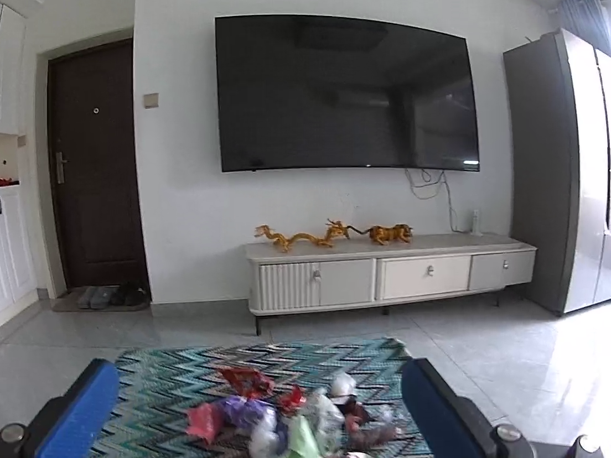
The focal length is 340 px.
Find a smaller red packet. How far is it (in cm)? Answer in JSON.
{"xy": [254, 386], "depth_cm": 48.2}
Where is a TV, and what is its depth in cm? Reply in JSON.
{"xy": [312, 91], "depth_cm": 163.6}
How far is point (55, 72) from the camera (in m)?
2.105
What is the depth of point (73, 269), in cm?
250.4
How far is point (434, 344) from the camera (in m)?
1.465
